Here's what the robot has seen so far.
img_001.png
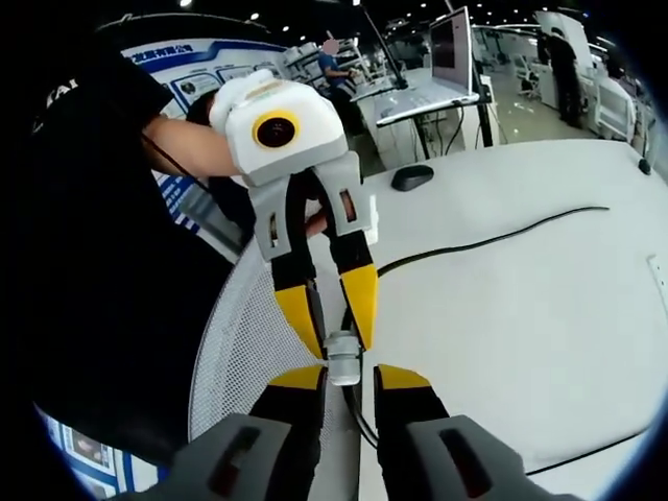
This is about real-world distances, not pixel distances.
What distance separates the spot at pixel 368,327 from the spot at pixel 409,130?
Roughly 180.4 cm.
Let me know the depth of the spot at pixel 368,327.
Roughly 12.0 cm.
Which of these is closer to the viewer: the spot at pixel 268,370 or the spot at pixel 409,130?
The spot at pixel 268,370.
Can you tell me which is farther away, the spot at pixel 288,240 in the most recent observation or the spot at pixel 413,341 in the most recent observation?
The spot at pixel 413,341 in the most recent observation.
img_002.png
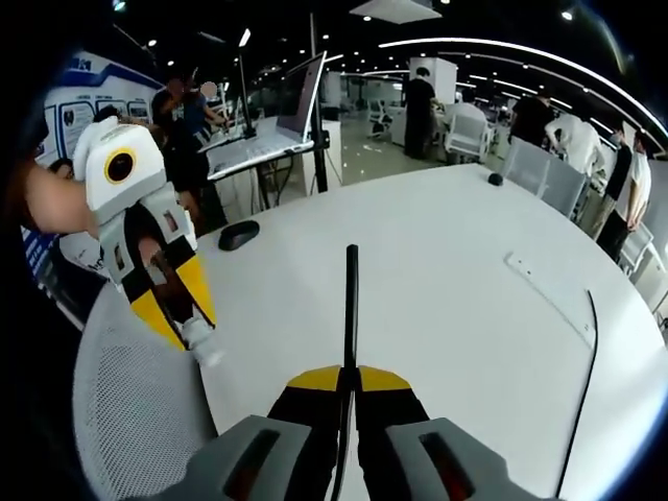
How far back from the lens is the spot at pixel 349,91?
Roughly 409.2 cm.
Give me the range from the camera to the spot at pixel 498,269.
Roughly 36.0 cm.
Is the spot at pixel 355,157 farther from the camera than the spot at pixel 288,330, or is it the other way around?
The spot at pixel 355,157.
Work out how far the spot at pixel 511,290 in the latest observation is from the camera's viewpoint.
Roughly 32.0 cm.
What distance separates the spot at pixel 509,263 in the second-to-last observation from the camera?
Roughly 25.2 cm.
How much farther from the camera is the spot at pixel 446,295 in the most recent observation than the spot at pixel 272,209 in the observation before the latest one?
18.5 cm.
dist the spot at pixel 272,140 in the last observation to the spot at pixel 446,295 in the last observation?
Roughly 58.4 cm.
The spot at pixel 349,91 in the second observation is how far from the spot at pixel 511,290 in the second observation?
Roughly 550.4 cm.
